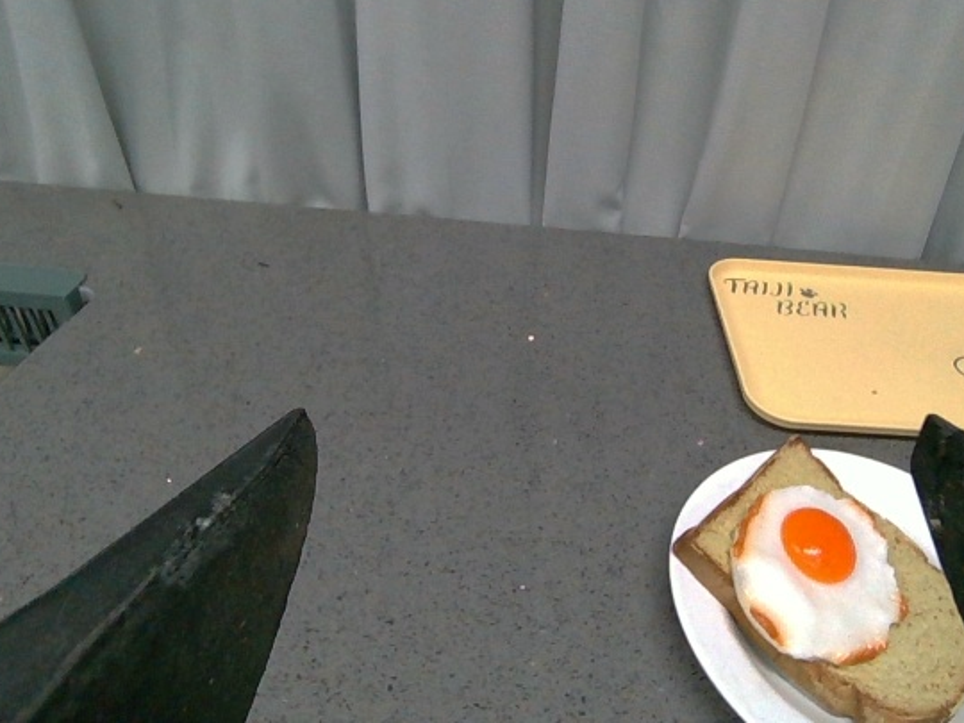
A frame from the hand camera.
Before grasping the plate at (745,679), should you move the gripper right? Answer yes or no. yes
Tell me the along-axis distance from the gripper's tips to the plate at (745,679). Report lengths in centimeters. around 12 cm
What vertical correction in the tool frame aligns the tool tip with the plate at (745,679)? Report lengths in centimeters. down by 25 cm
